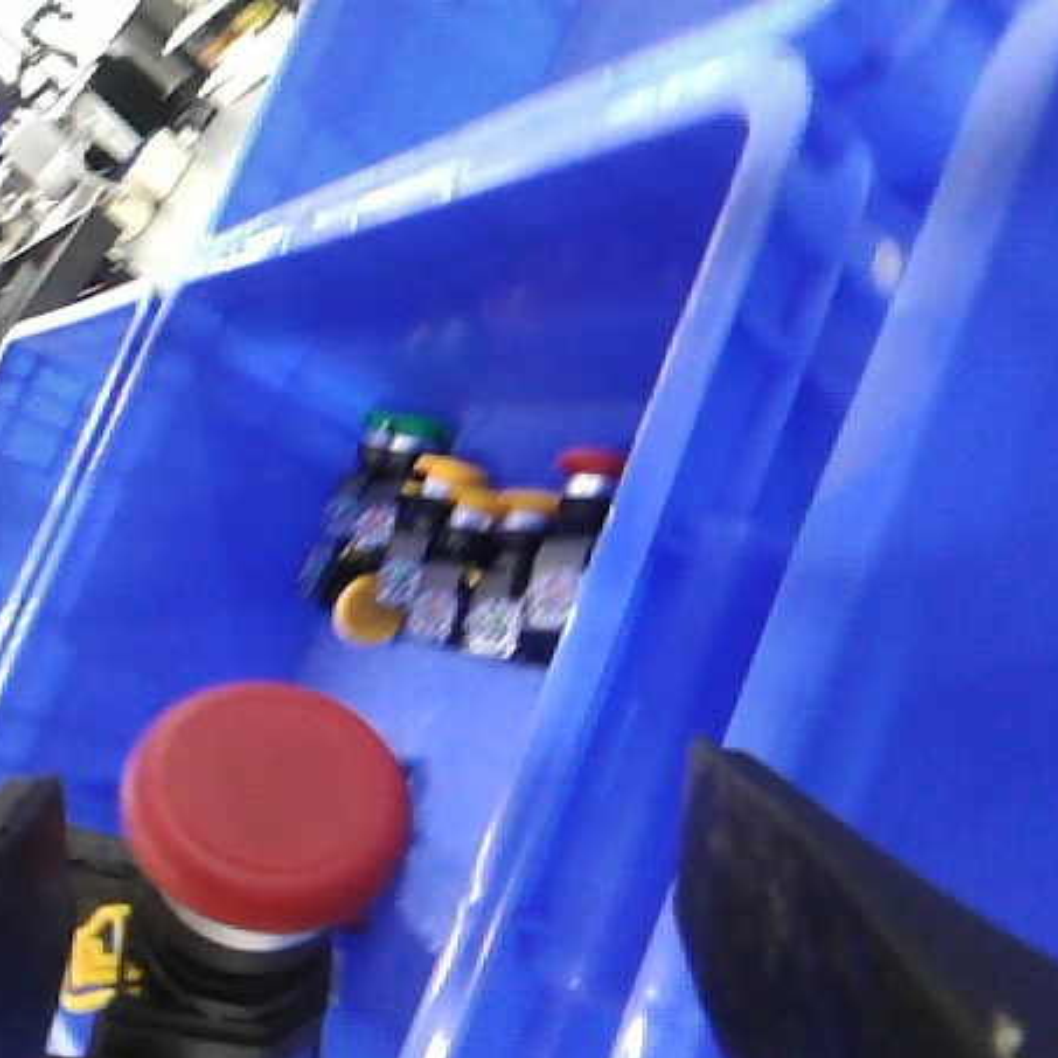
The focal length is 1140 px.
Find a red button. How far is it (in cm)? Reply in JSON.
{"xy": [267, 799], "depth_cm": 14.2}
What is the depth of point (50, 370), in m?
0.918
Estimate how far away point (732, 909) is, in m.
0.104
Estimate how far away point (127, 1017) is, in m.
0.163
